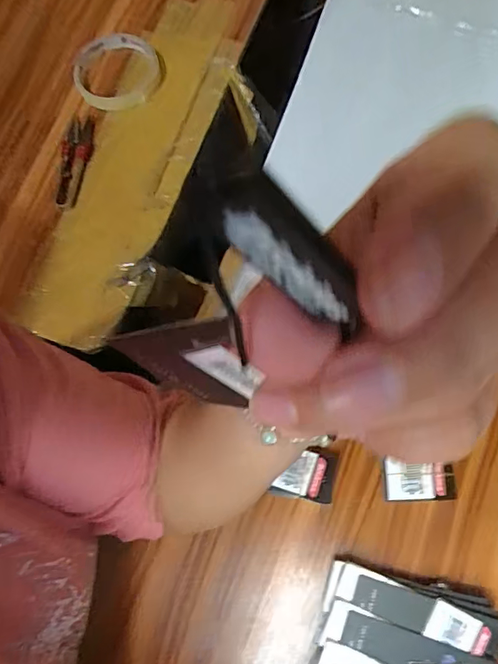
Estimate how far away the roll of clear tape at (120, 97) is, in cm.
48.4
